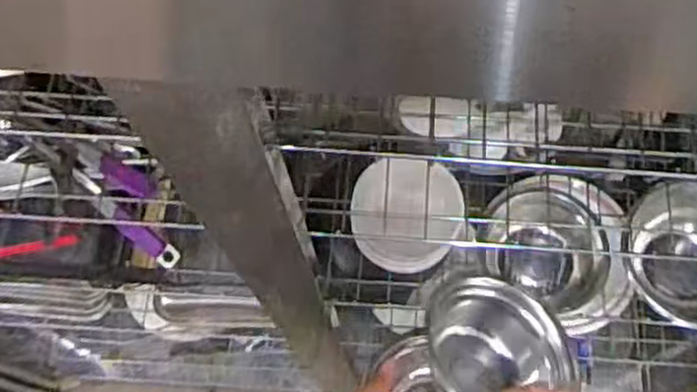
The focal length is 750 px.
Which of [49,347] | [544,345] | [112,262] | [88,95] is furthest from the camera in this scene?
[49,347]

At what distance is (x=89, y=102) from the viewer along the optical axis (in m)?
1.076

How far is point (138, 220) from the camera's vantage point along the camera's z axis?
977mm

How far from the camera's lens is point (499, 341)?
713 millimetres

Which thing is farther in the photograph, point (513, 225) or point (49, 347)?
point (49, 347)

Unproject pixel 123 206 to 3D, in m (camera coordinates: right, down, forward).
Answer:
(-0.276, 0.011, 0.956)

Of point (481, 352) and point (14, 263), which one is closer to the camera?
point (481, 352)

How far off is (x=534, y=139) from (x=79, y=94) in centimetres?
64.5

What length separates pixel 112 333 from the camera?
1.608 metres

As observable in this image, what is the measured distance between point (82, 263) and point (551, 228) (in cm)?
72.0

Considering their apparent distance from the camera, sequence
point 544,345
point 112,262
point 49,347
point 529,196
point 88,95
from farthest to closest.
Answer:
point 49,347 > point 112,262 > point 88,95 > point 529,196 > point 544,345

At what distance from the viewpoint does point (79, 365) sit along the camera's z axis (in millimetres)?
1625

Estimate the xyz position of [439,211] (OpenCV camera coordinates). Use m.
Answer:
(0.108, 0.018, 0.876)

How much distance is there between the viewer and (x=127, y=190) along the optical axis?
0.950 meters

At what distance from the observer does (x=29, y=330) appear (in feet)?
4.858

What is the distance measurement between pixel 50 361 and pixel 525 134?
1.099 m

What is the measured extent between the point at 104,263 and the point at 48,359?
43.6 cm

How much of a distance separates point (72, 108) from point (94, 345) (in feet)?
2.318

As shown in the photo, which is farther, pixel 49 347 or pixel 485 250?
pixel 49 347

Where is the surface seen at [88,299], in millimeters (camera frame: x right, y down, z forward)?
(-407, 162, 1232)

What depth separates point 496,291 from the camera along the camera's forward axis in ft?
2.274

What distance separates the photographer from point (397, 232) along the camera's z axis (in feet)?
2.915

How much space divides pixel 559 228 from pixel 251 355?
2.577ft
